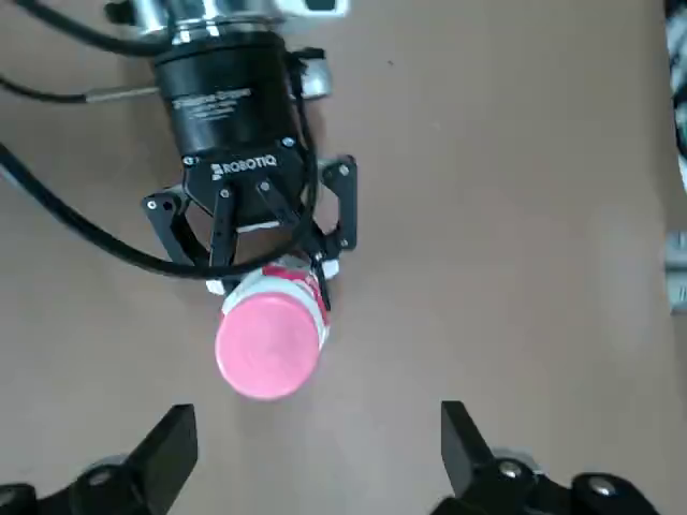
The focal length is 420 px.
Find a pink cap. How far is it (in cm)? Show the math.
Pixel: (268, 338)
Opposite edges: (267, 293), (267, 399)
Apparent size = 399 - 293 = 106 px
True size ≈ 4.4 cm
Depth = focal length * true size / apparent size = 420 * 4.4 / 106 = 17.4 cm
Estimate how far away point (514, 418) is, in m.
0.40
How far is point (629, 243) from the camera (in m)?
0.42
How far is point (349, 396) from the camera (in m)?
0.37
